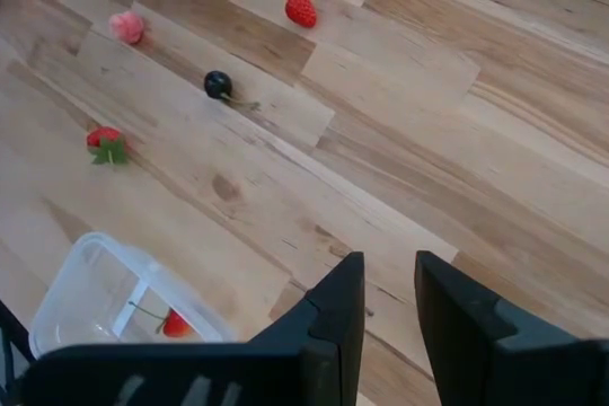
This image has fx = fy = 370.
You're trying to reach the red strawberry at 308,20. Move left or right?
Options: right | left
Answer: left
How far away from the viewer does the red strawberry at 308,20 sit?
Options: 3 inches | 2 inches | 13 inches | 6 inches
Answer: 13 inches
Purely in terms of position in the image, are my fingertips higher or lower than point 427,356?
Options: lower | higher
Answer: higher
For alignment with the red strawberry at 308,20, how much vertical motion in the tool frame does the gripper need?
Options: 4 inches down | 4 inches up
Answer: 4 inches up
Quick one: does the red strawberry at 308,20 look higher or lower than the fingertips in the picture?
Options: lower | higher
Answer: higher
